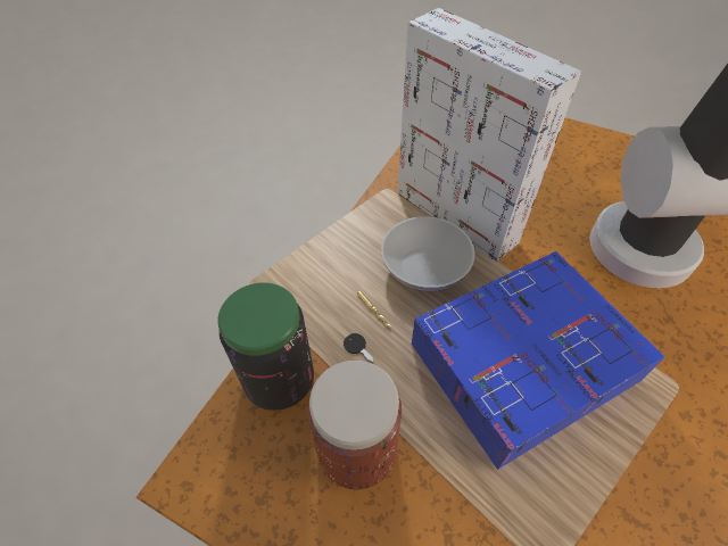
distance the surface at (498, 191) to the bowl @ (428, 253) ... 13.8 centimetres
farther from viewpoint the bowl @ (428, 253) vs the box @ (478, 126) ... The bowl
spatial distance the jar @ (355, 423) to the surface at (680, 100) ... 246.2 centimetres
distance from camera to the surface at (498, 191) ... 61.6 centimetres
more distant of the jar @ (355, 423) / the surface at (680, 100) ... The surface at (680, 100)
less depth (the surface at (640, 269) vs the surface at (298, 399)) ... The surface at (298, 399)
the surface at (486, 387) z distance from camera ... 51.6 centimetres
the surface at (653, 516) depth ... 49.5 centimetres
